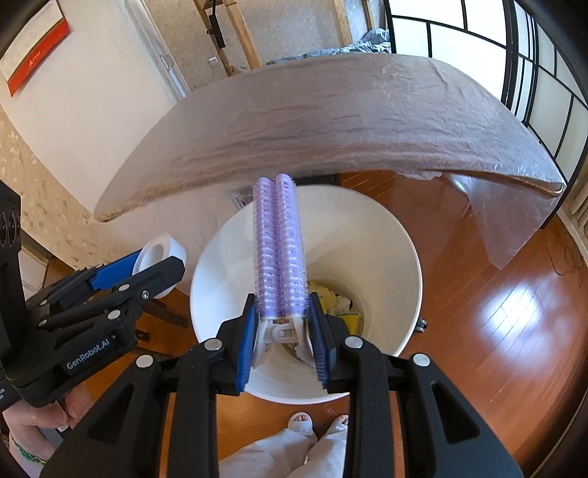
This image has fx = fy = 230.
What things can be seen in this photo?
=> Black gripper, purple-and-white object, white bin, covered table, wooden floor, person's feet
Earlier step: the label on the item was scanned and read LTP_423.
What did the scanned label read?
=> The scanned label read LTP_423.
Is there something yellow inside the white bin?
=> Yes, there are yellow items inside the white bin.
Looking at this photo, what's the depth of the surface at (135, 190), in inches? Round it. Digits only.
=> 11
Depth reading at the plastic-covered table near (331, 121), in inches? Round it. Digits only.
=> 9
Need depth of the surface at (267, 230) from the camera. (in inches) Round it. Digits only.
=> 5
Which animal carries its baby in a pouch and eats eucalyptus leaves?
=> A koala
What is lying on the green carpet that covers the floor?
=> The floor isn't green carpet; it is shiny reddish-brown wood.
